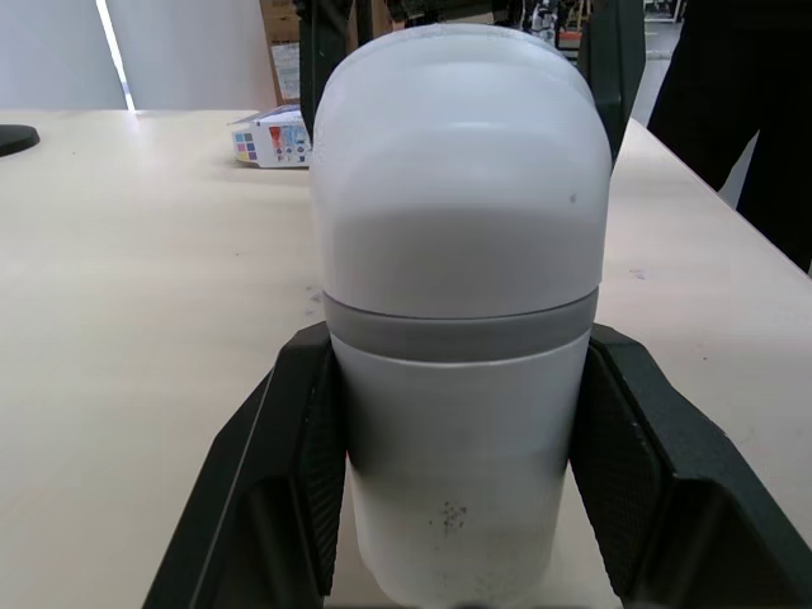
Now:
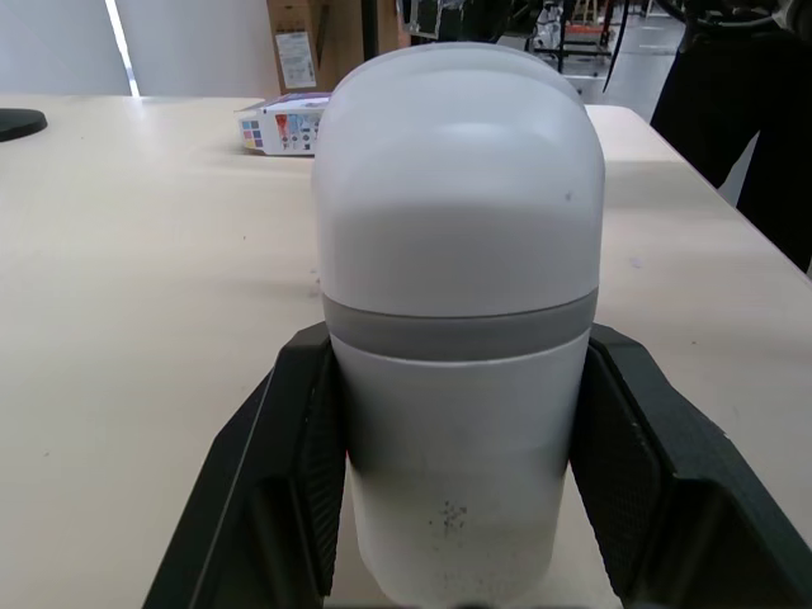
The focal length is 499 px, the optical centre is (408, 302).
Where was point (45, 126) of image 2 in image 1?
[37, 141]
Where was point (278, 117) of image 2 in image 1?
[272, 129]
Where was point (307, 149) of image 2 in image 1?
[302, 161]
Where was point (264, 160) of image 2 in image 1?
[258, 173]
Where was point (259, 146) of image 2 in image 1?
[253, 159]
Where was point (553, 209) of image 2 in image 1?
moved
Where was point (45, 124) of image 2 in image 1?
[37, 140]
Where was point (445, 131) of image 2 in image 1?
moved
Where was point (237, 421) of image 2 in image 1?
on the gripper
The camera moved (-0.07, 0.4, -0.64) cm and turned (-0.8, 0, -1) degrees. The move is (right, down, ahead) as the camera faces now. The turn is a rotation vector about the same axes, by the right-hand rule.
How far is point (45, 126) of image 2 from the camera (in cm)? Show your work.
Same point in image 1: (37, 141)
Lens distortion: small
With the camera's turn undone = (37, 141) rotated by (0.8, 0, 1) degrees = (38, 127)
Parallax in x = 38 - 45 = -7 px, too small to triangulate
Depth by eye ≈ 49.8 cm
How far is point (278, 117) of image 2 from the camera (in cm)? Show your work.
Same point in image 1: (272, 129)
Lens distortion: small
With the camera's turn undone = (272, 129) rotated by (0.8, 0, 1) degrees = (274, 119)
Parallax in x = 274 - 278 = -4 px, too small to triangulate
Depth by eye ≈ 37.5 cm
